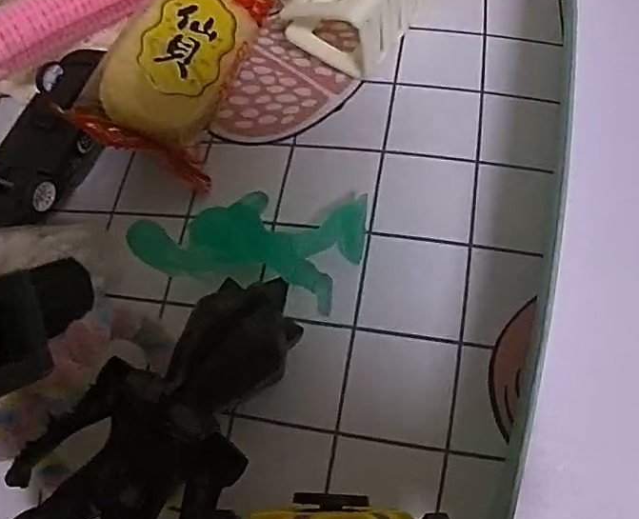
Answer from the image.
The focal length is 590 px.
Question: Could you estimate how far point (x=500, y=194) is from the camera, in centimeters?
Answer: Approximately 17 centimeters.

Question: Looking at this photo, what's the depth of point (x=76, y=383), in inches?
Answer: I'd estimate 5 inches.

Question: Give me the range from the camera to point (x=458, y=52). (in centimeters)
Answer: Its depth is about 20 centimeters.

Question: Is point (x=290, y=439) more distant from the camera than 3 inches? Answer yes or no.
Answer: yes

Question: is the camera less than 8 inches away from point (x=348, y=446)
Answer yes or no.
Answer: yes

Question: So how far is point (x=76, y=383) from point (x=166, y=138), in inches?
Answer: Close to 3 inches.

